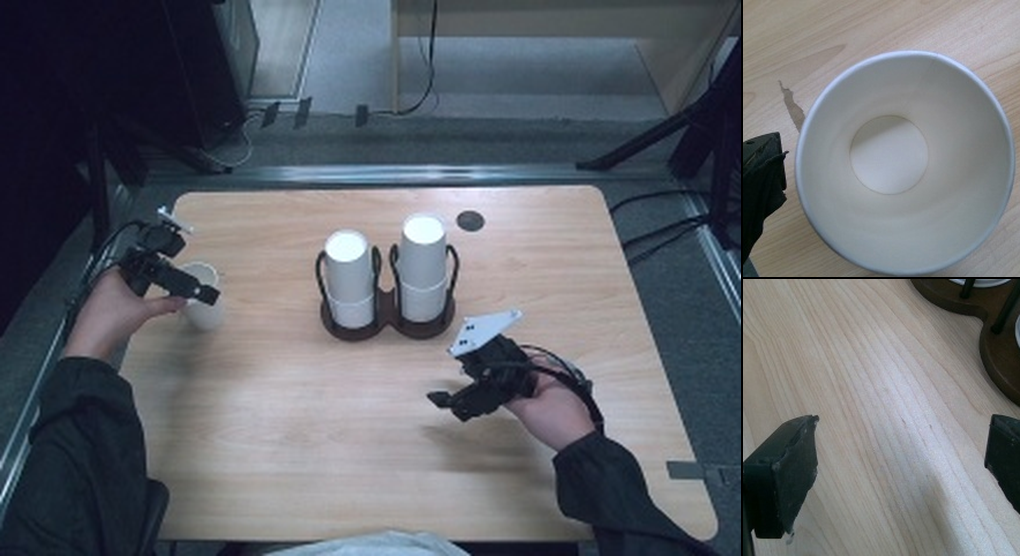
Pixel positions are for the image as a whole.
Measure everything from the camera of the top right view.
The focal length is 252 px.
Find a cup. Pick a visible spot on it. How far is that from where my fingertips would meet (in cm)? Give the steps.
Where the fingertips would meet: at (900, 142), depth ~ 11.2 cm
Cup: at (905, 230), depth ~ 11.3 cm
Ahead = object depth - fingertip depth = 11.3 - 11.2 = 0.1 cm
Right of the fingertips ~ 0.2 cm
Down from the fingertips ~ 3.9 cm
Distance = sqrt(ahead**2 + right**2 + down**2) = sqrt(0.1**2 + 0.2**2 + 3.9**2) = 3.9 cm
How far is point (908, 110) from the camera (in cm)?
15.6
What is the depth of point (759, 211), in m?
0.075
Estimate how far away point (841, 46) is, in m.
0.177
